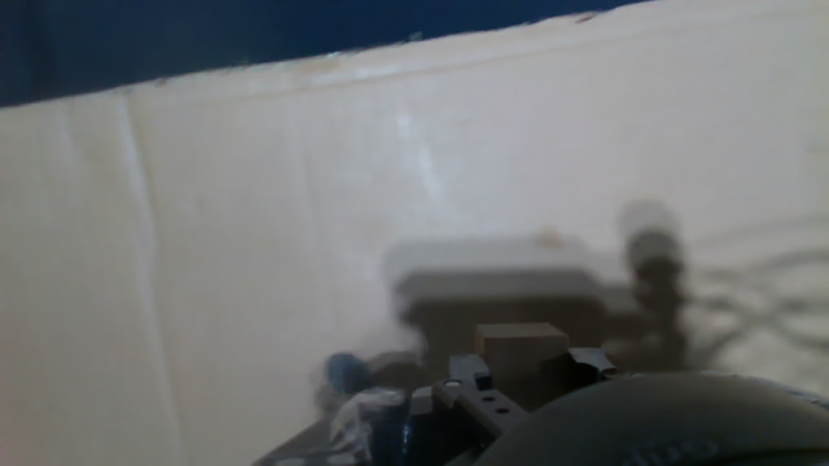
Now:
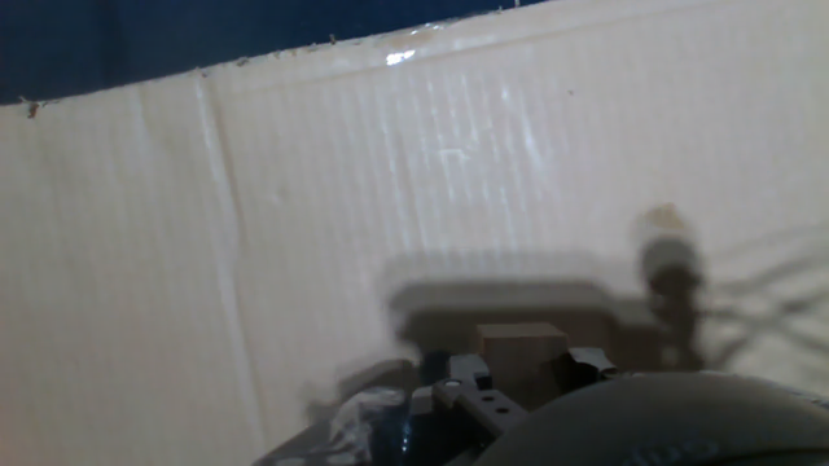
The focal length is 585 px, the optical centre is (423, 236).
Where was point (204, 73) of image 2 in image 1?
[127, 91]
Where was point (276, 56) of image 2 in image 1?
[193, 78]
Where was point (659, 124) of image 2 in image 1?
[543, 153]
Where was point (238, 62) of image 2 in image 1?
[158, 83]
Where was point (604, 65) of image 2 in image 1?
[494, 97]
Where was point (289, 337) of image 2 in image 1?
[200, 336]
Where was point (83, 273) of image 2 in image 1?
[12, 272]
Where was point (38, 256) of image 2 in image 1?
out of view
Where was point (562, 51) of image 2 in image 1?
[457, 82]
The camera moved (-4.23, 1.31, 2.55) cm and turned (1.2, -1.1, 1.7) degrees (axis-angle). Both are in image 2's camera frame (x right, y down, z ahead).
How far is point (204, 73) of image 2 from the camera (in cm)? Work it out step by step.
Match in image 1: (127, 91)
Lens distortion: small
Corrected for the turn = (127, 91) rotated by (-1.2, 1.1, -1.7) degrees = (138, 114)
Disparity in x = 138 - 204 = -66 px
Pixels from centre = 138 - 423 = -285 px
Depth = (focal length * move right - pixels from centre * move ahead) / disparity = (585 * (-4.23) - (-285) * 2.55) / (-66) = (-2474.55 - (-726.75)) / (-66) = -1747.8 / (-66) = 26.5 cm
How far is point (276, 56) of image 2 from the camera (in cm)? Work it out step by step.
Match in image 1: (193, 78)
Lens distortion: small
Corrected for the turn = (193, 78) rotated by (-1.2, 1.1, -1.7) degrees = (203, 99)
Disparity in x = 203 - 276 = -73 px
Pixels from centre = 203 - 423 = -220 px
Depth = (focal length * move right - pixels from centre * move ahead) / disparity = (585 * (-4.23) - (-220) * 2.55) / (-73) = (-2474.55 - (-561)) / (-73) = -1913.55 / (-73) = 26.2 cm
